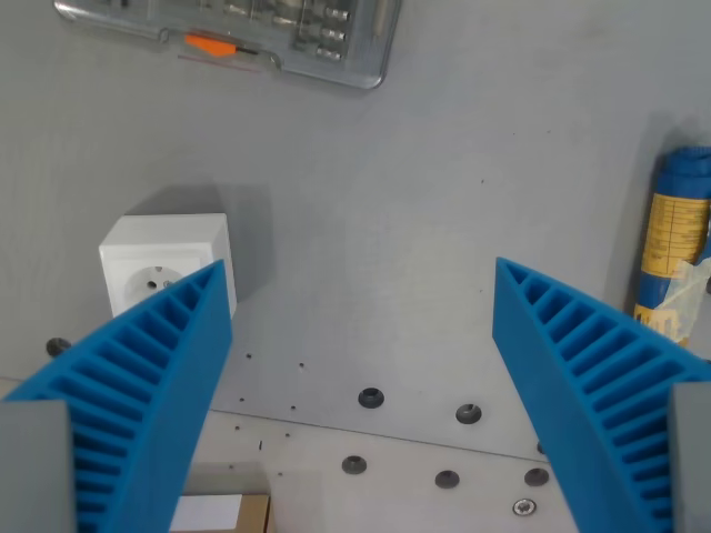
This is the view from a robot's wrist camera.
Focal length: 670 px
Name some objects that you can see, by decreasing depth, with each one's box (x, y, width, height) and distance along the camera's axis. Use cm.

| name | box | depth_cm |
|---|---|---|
| blue trash bag roll | [634, 147, 77, 198] | 39.0 |
| white power socket | [99, 213, 138, 103] | 36.8 |
| clear plastic toolbox | [54, 0, 347, 89] | 34.4 |

